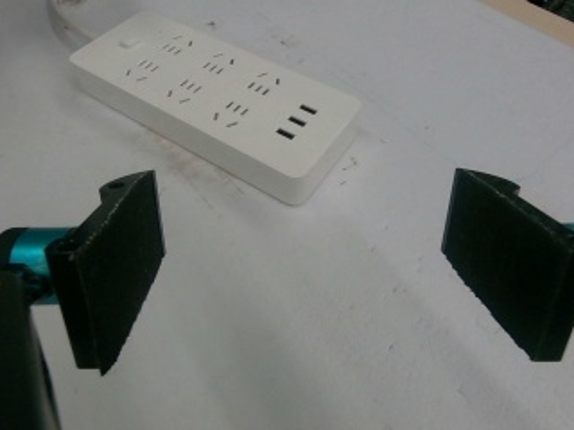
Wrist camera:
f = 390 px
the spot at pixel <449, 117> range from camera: 0.31 m.
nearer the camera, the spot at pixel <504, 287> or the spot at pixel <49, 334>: The spot at pixel <504, 287>.
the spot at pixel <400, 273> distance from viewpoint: 0.23 m.
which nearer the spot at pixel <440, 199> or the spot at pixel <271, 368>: The spot at pixel <271, 368>.
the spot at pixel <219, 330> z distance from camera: 0.21 m.
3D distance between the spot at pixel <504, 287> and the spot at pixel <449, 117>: 0.25 m.
